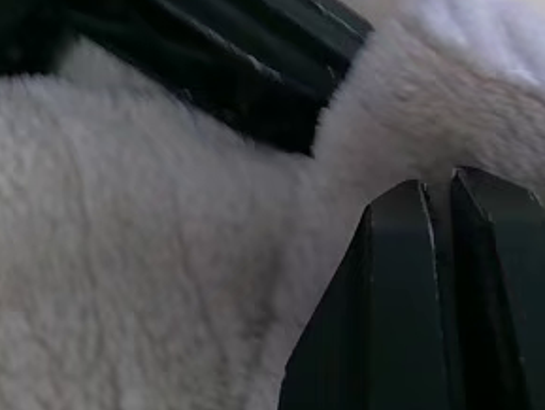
**Question:** What's the distance to the spot at pixel (538,384) from the camera position?
**Answer:** I'd estimate 5.9 centimeters.

**Question:** How far apart are the spot at pixel (538,384) and the spot at pixel (244,148) in real space, point to point?
**Answer:** Around 7.0 centimeters.

**Question:** What's the camera depth reading for the spot at pixel (61,310)?
**Answer:** Estimated at 9.3 centimeters.

**Question:** Of the spot at pixel (244,148) and the spot at pixel (478,116), which is a longer way from the camera?
**Answer:** It would be the spot at pixel (244,148).

**Question:** Out of the spot at pixel (46,388) and the spot at pixel (104,57), which one is the farther away?
**Answer:** The spot at pixel (104,57), it's more distant.

**Question:** Determine whether the spot at pixel (193,148) is positioned at a distance of less than 20 centimeters from the camera.
**Answer:** yes

